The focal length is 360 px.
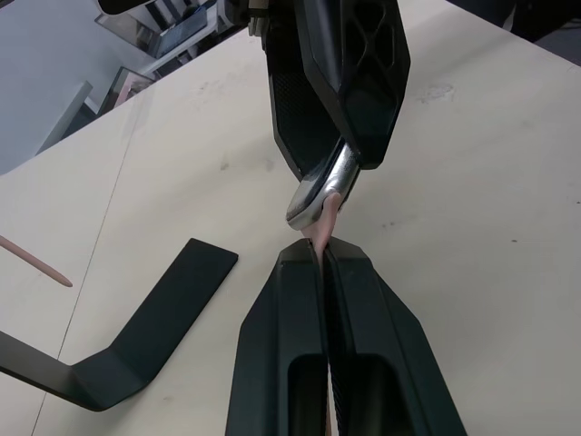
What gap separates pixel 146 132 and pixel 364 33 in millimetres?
490

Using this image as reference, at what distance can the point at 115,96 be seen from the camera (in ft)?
3.186

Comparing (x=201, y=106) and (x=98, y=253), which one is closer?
(x=98, y=253)

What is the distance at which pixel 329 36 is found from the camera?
0.286 feet

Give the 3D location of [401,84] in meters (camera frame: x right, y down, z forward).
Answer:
(0.030, -0.036, 0.095)

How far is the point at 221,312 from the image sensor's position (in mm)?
228

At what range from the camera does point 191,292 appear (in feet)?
0.815

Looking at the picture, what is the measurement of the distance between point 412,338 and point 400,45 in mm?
75

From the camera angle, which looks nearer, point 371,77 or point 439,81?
point 371,77

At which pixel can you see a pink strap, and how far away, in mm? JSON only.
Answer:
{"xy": [325, 221], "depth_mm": 88}

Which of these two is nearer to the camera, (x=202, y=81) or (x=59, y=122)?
(x=202, y=81)

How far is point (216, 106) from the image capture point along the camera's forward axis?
0.447 meters

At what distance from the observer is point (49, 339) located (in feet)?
0.985

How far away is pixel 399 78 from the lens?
95mm

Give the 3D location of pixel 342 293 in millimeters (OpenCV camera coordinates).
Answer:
(10, 14, 69)

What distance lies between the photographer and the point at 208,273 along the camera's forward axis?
25.2cm

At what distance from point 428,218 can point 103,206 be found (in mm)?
375

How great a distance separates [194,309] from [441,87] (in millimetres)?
234
